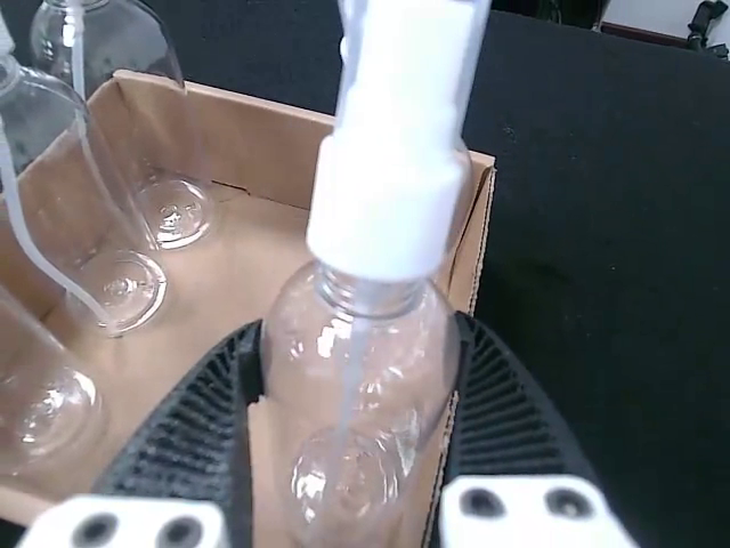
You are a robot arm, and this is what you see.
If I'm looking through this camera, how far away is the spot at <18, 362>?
Roughly 7.4 in

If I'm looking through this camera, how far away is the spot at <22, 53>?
Roughly 12.1 in

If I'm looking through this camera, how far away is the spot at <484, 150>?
Roughly 10.6 in

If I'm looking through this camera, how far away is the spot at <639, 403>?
Roughly 7.7 in

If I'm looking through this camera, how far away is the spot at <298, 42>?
Roughly 12.6 in

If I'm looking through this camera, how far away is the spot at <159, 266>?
Roughly 8.6 in

